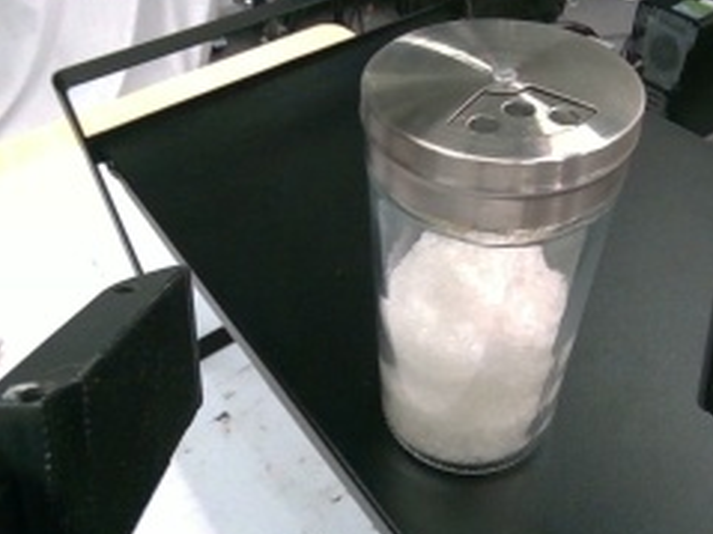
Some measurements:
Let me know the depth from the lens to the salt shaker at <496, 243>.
10.8cm

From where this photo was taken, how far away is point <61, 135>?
58.4cm

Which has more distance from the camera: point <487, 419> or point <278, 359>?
point <278, 359>

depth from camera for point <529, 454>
17.0cm

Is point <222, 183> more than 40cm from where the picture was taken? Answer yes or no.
no

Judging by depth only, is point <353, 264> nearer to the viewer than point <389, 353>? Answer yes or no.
no

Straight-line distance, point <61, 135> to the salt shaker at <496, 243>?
56.5cm

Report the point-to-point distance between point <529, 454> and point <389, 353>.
5.2cm

